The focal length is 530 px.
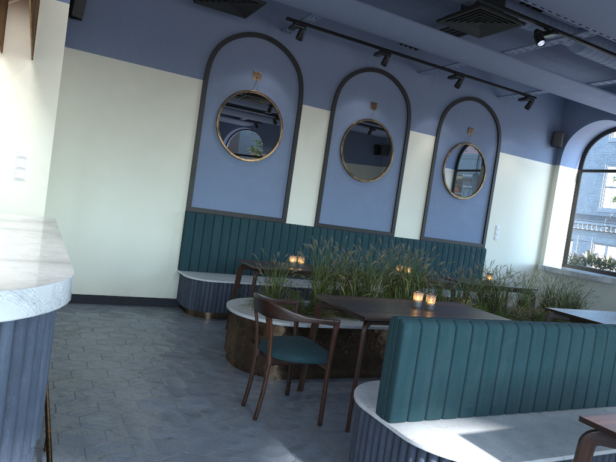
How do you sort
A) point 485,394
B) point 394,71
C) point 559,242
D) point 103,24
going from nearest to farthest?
1. point 485,394
2. point 103,24
3. point 394,71
4. point 559,242

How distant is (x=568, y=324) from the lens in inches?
122

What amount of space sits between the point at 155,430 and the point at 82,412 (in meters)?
0.48

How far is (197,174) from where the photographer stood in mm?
6277

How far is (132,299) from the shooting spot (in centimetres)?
608

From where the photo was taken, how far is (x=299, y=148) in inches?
269

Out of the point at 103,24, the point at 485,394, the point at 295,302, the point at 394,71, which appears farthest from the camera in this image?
the point at 394,71

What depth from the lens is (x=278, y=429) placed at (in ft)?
11.0

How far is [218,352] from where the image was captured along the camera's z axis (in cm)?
476

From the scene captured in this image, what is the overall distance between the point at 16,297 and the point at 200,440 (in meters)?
1.99

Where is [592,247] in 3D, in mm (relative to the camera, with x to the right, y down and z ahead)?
(4675, 272, 8774)

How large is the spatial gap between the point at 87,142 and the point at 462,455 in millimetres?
4951

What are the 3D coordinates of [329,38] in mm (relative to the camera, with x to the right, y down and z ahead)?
(275, -2473, 6864)

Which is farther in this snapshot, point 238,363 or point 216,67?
point 216,67

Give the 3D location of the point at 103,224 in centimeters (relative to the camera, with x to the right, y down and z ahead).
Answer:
(-225, -7, 587)

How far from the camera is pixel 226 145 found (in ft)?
21.0

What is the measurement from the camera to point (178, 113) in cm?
611

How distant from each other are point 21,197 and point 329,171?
3.92 meters

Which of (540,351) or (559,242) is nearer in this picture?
(540,351)

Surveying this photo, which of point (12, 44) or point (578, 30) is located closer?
point (12, 44)

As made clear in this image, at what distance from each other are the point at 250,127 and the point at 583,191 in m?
5.95

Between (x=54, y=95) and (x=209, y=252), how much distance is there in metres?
2.73

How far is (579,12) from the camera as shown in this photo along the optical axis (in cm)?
457
